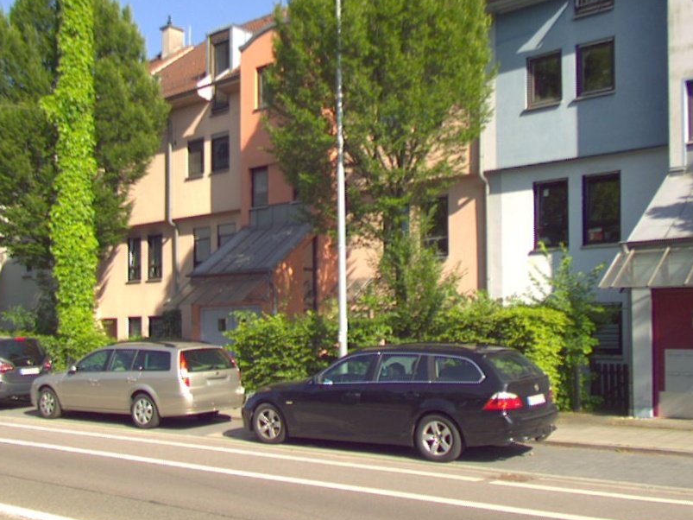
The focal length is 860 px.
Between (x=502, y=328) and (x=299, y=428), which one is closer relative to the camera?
(x=299, y=428)

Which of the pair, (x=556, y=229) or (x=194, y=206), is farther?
(x=194, y=206)

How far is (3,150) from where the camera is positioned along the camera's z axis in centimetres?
2146

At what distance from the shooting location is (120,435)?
14.7m

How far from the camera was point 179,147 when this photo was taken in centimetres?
2726

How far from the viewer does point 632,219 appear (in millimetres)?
18454

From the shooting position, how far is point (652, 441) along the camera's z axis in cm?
1270

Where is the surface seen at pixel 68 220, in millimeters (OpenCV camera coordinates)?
(-7278, -1015, 22017)

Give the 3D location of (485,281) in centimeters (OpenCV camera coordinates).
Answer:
(317, 49, 2050)

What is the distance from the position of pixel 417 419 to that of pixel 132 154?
1477cm

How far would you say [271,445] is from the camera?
42.1 feet

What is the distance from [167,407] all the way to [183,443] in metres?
0.93

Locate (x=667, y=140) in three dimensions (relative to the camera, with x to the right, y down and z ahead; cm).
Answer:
(626, -226, 1792)

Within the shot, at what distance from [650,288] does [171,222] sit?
1631 centimetres

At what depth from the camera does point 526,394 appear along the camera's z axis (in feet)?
36.6

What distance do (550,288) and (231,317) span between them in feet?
23.0

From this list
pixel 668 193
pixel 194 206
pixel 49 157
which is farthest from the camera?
pixel 194 206

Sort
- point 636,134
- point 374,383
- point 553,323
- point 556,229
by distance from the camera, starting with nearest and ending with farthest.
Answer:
point 374,383
point 553,323
point 636,134
point 556,229

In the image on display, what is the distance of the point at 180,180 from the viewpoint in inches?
1071

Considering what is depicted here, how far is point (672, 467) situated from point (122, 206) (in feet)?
55.0

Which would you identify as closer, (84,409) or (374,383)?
(374,383)

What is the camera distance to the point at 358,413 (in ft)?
39.2

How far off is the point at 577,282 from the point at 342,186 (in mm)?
6003
